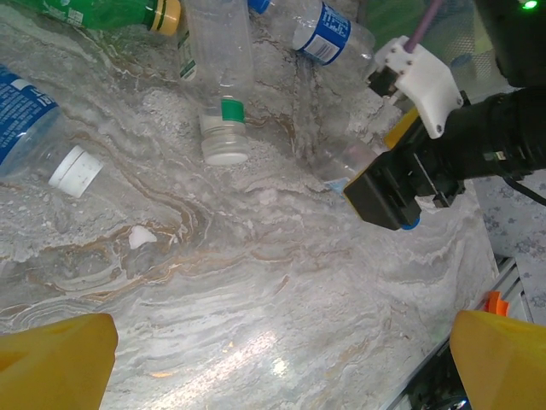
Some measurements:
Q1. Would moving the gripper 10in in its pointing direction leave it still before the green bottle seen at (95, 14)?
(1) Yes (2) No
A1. (2) No

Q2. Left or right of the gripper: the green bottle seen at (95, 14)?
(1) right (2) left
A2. (2) left

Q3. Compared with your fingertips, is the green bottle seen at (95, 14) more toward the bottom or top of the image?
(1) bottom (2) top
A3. (2) top

